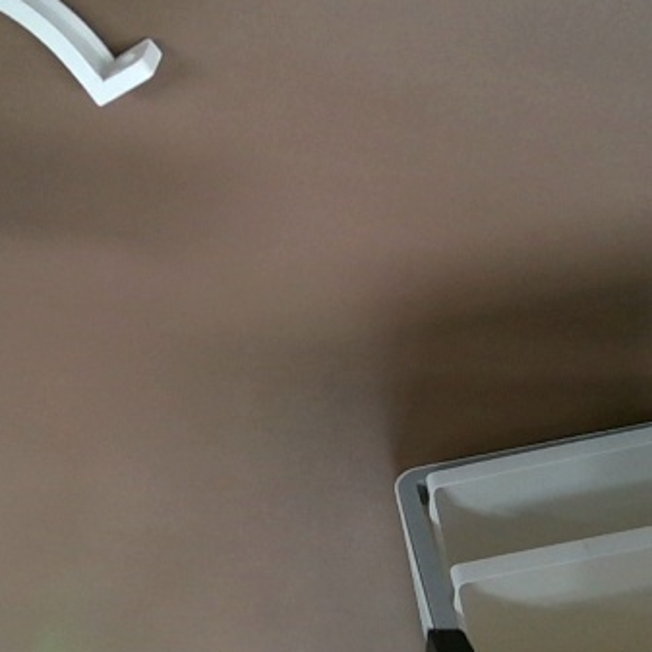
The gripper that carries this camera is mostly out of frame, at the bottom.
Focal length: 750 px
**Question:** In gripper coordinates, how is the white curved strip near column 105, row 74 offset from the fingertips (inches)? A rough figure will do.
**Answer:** Shift 2 in to the left, 6 in up and 5 in forward.

